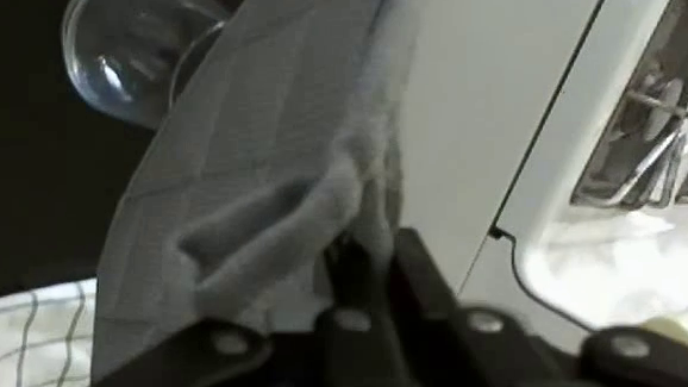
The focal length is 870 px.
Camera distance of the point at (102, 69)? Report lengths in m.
roughly 0.501 meters
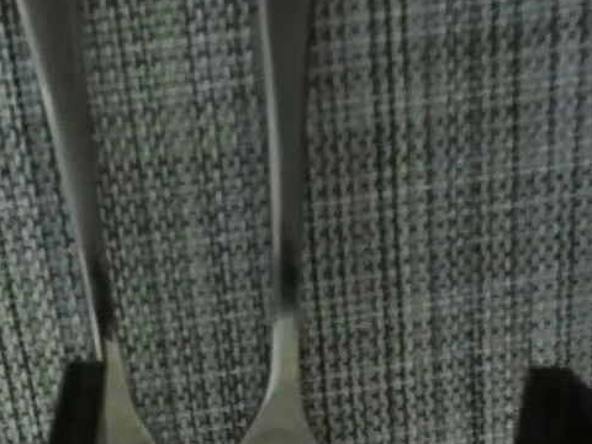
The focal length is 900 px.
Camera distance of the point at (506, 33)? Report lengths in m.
roughly 0.185 meters
